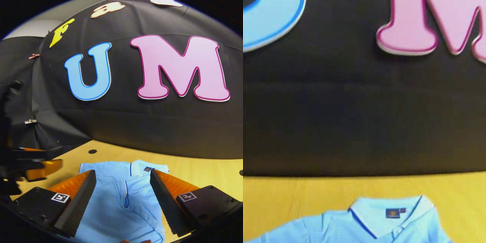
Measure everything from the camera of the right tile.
- farther object (the spot at pixel (377, 37) | the spot at pixel (313, 192)): spot at pixel (313, 192)
- 3D distance between the wooden table at (469, 201) and the spot at pixel (301, 31) (m): 0.510
- the wooden table at (469, 201) depth estimate (m): 0.499
- the spot at pixel (309, 190) observed depth (m): 0.485
- depth to the spot at pixel (301, 31) (m): 0.372
- the spot at pixel (328, 8) → the spot at pixel (309, 190) length (m): 0.402
- the spot at pixel (412, 176) camera depth (m): 0.581
- the spot at pixel (328, 8) distance from lens (m): 0.367
